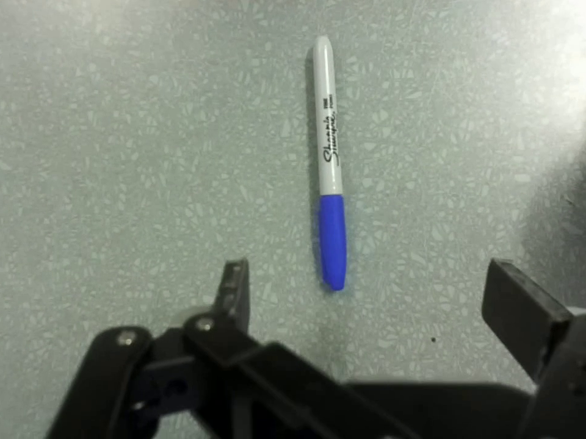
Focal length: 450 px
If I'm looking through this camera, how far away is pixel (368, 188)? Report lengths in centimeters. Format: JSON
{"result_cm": 25.4}
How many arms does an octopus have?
An octopus has eight arms.
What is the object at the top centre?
A Sharpie marker with a blue cap
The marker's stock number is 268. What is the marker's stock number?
The marker's stock number is 268.
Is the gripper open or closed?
The gripper is open.
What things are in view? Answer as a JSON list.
["marker", "speckled surface", "robot gripper"]
